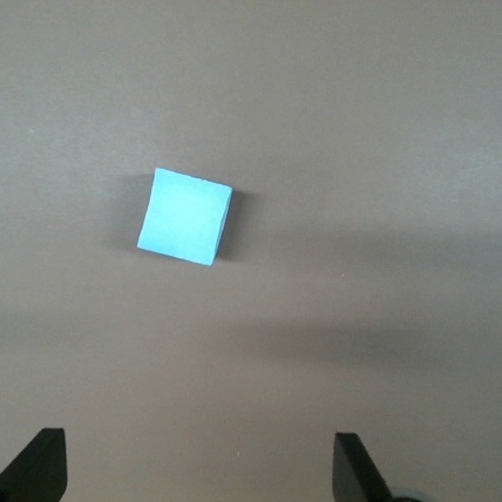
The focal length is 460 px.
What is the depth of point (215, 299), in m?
0.407
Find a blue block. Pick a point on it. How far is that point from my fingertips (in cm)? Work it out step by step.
Where the fingertips would meet: pixel (200, 458), depth ≈ 16.4 cm
Blue block: pixel (184, 219), depth ≈ 33.4 cm
Forward = object depth - fingertip depth = 33.4 - 16.4 = 17.0 cm
Right of the fingertips ≈ -2.2 cm
Down from the fingertips ≈ -11.1 cm
Straight-line distance = √(forward² + right² + down²) = √(17.0² + (-2.2)² + (-11.1)²) = 20.4 cm
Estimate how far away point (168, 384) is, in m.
0.421
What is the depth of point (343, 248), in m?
0.399
